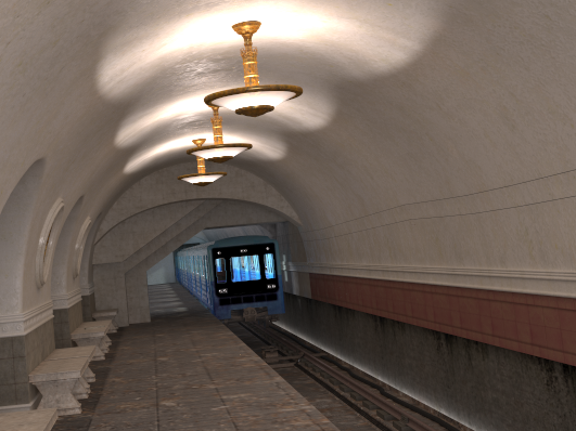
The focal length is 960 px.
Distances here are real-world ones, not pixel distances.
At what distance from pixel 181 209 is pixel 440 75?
15545 mm

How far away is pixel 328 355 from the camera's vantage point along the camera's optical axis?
23678mm

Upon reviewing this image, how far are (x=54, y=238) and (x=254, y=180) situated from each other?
11219mm

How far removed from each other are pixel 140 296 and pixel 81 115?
16.4m

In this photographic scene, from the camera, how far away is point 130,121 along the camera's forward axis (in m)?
13.3

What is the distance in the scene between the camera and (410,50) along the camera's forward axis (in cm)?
970

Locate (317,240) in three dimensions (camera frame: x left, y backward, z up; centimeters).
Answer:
(-68, -2306, -60)

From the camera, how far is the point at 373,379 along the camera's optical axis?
18982mm

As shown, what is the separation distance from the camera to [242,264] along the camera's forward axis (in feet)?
94.9

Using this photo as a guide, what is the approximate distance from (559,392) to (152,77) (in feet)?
18.4

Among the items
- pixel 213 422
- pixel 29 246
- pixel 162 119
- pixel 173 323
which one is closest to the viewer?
pixel 213 422

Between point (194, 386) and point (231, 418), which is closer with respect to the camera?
point (231, 418)

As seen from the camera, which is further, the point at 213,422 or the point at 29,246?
the point at 29,246

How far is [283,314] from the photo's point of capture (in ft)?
104

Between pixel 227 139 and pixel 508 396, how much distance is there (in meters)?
9.07

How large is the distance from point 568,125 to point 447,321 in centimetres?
571

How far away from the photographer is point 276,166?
829 inches

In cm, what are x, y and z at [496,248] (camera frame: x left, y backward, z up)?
(-242, -1151, -38)

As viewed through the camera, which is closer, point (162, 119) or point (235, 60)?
point (235, 60)

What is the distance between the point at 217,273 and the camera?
28793 millimetres

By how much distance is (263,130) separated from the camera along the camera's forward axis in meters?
17.4

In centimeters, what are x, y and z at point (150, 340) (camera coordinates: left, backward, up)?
(290, -2023, -263)

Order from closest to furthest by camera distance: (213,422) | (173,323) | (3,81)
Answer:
(3,81) < (213,422) < (173,323)
